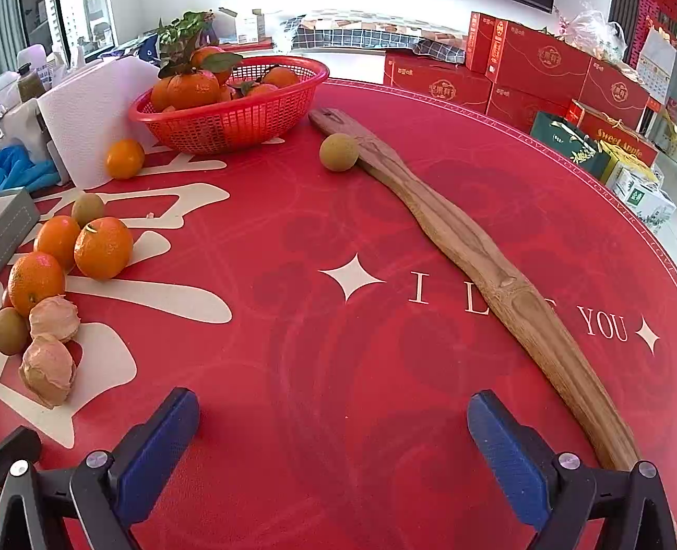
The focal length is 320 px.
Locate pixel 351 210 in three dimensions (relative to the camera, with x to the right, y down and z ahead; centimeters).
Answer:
(0.7, -3.7, 18.4)

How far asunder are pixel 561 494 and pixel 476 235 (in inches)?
5.36

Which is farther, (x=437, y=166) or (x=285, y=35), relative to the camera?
(x=285, y=35)

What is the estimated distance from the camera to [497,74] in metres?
0.966

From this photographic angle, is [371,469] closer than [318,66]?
Yes

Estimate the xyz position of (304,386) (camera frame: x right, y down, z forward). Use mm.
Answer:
(-13, 42, 117)

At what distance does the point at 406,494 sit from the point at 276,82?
29.7cm

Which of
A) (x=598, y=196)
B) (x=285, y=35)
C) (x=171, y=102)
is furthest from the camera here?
(x=285, y=35)

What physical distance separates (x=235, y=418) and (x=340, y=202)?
13.2cm

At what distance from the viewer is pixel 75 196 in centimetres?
20.9

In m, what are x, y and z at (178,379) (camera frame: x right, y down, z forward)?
(-0.066, 0.042, 0.115)

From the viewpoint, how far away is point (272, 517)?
8.4 centimetres

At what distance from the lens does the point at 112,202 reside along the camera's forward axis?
0.645ft

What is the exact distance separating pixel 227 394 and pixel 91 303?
10.0cm

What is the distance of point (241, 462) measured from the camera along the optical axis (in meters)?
0.096

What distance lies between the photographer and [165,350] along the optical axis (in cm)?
12.3

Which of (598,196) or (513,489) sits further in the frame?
(598,196)

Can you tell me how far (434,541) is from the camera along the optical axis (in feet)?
0.256

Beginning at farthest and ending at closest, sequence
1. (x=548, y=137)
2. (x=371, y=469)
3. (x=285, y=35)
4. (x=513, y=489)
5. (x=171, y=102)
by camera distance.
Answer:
(x=285, y=35) > (x=548, y=137) > (x=171, y=102) > (x=371, y=469) > (x=513, y=489)

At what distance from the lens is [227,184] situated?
0.663 ft

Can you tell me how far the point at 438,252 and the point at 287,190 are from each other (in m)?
0.100

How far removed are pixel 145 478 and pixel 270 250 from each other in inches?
4.77

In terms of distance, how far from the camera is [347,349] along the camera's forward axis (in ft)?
0.418
